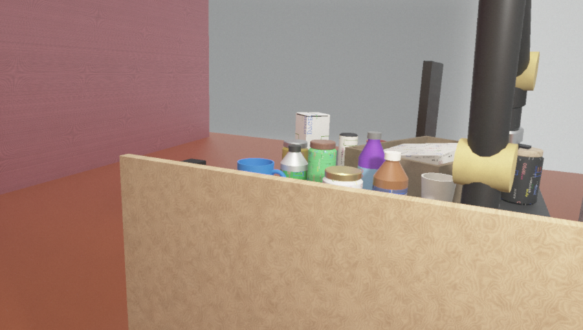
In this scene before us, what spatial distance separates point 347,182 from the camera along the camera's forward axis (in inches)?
30.58

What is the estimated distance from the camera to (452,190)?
83.1 cm

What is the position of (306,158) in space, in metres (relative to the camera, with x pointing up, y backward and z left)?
(0.016, -1.071, -0.037)

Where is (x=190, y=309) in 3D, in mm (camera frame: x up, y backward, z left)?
(-235, -703, 165)

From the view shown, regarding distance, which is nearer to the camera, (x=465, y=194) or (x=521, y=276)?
(x=521, y=276)

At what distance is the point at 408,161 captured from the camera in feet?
3.120

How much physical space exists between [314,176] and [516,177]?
50.9 centimetres

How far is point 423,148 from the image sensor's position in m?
1.087

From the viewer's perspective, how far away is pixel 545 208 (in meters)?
1.041

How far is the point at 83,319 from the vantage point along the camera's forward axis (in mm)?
1732

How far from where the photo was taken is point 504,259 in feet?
1.589

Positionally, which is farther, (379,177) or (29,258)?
(29,258)

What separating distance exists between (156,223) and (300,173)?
37.8 cm

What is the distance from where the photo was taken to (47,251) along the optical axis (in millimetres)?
2335

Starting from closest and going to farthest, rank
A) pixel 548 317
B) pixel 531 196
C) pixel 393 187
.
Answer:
pixel 548 317, pixel 393 187, pixel 531 196

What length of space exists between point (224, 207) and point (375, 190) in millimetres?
318

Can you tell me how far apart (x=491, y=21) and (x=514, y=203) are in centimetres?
62.2
